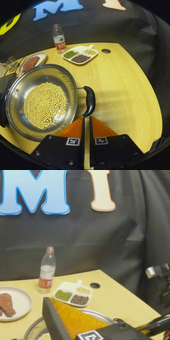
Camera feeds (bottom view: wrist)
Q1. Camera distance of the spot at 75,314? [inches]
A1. Approx. 5.0in

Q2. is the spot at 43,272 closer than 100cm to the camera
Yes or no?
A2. Yes

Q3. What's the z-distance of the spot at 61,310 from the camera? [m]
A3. Approx. 0.134m

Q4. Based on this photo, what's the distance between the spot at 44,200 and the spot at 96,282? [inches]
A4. Approx. 20.7in

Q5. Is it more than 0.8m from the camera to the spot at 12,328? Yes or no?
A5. No

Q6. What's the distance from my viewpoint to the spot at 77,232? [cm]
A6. Approx. 73.3cm

